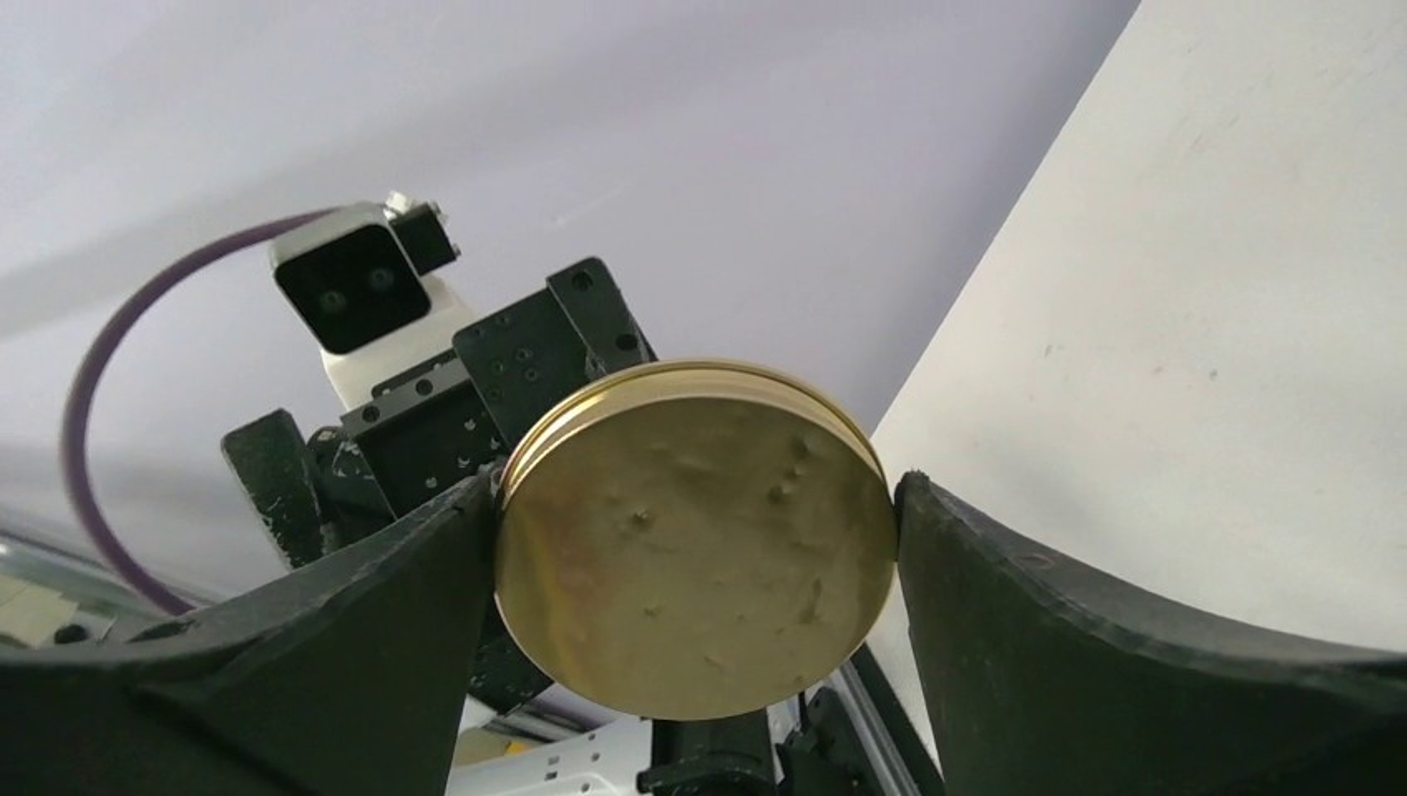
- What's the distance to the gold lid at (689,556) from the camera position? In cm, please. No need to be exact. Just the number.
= 13
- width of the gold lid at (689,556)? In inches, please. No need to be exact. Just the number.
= 3
